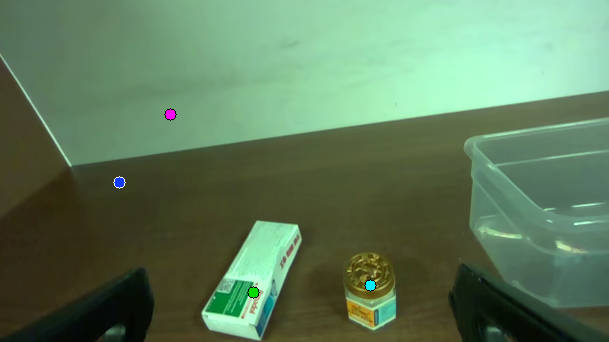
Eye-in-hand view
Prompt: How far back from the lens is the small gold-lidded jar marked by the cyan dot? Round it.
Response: 0.23 m.

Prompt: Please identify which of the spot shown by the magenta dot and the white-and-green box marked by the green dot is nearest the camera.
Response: The white-and-green box marked by the green dot.

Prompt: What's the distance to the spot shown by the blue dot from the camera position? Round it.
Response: 0.57 m.

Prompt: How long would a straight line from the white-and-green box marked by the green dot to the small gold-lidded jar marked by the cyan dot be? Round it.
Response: 0.10 m.

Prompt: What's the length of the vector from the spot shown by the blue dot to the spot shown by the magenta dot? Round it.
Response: 0.16 m.

